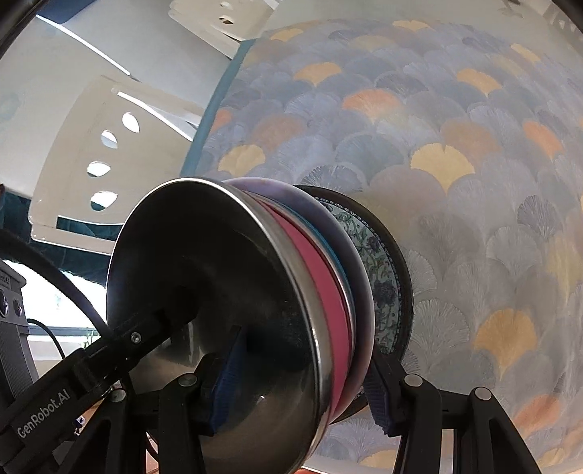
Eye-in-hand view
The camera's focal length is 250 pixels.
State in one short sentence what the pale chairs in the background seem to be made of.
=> The chairs seem to be made of plastic.
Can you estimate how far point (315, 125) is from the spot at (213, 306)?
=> I'd say 187 mm.
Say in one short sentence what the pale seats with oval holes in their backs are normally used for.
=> They are chairs, normally used for sitting on.
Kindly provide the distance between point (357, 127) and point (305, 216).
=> Around 149 mm, point to point.
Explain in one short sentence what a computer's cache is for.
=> A cache keeps frequently used data close at hand so that it can be fetched faster.
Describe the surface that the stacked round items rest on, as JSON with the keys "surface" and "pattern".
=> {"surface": "covered table", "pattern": "overlapping scales in grey, blue and orange"}
